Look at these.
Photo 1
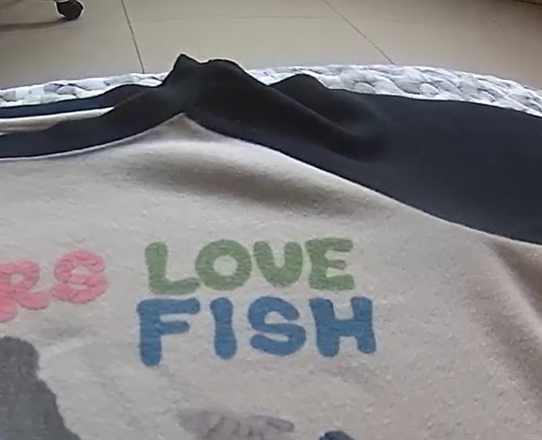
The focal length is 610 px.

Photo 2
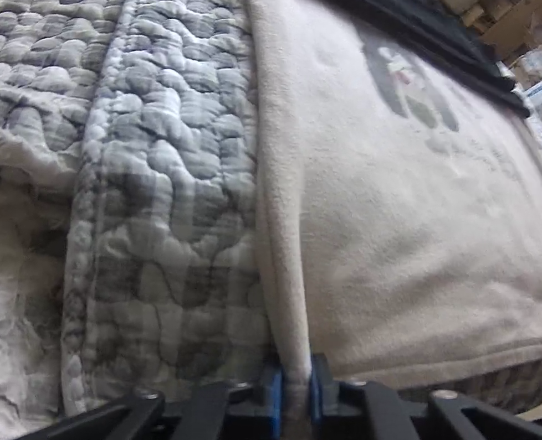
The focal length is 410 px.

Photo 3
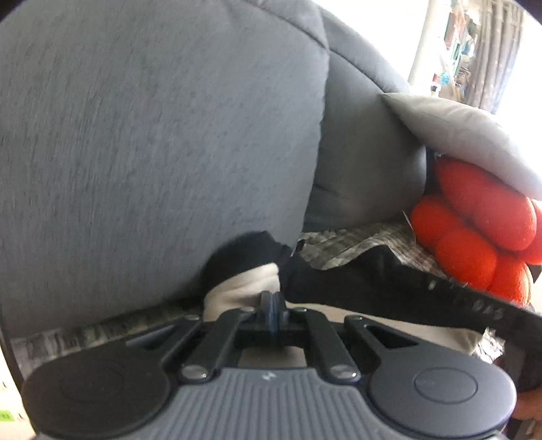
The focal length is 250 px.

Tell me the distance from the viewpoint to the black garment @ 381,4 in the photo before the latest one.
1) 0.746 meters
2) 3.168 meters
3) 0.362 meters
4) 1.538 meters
3)

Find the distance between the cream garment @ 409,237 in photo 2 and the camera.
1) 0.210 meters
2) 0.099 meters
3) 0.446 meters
1)

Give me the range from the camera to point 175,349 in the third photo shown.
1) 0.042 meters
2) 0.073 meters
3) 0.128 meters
2)

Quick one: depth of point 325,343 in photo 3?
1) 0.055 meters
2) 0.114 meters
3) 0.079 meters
3)

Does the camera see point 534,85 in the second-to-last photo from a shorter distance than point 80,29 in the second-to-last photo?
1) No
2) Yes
1)

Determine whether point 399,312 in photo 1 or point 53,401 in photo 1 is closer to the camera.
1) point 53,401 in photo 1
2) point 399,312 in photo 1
1)

